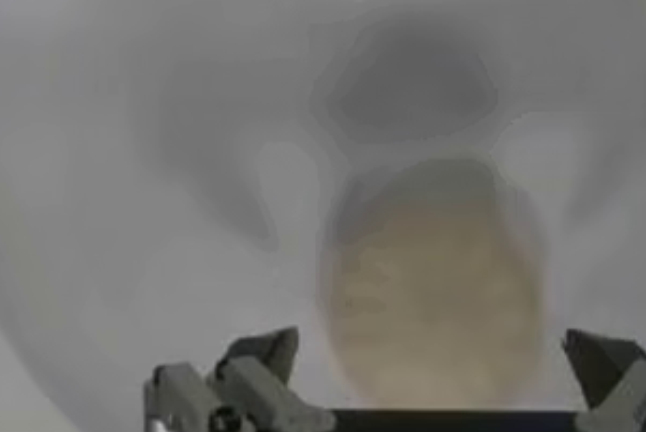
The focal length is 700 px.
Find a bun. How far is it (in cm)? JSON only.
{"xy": [434, 280], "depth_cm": 28.5}
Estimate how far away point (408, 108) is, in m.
0.283
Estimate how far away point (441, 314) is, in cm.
28.5
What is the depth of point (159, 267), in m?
0.275
